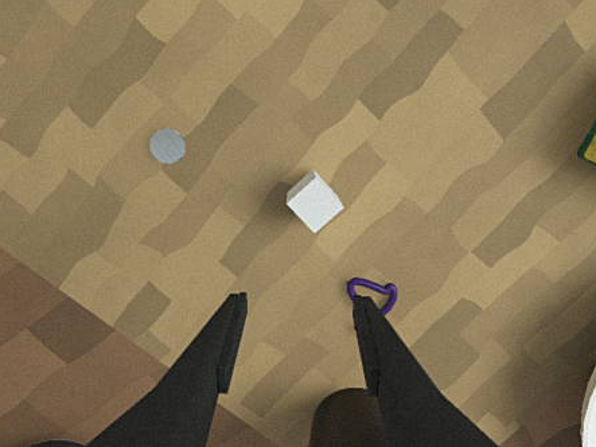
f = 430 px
The cup near (347,435) is at a depth of 245 millimetres.
A straight line from the coin near (167,146) to the block near (314,201) would be 91 millimetres long.
Looking at the block near (314,201) and the spot at pixel (50,377), what sits nearer the lens is the block near (314,201).
Between the spot at pixel (557,286) and the cup near (347,435), the distance is 165 millimetres.
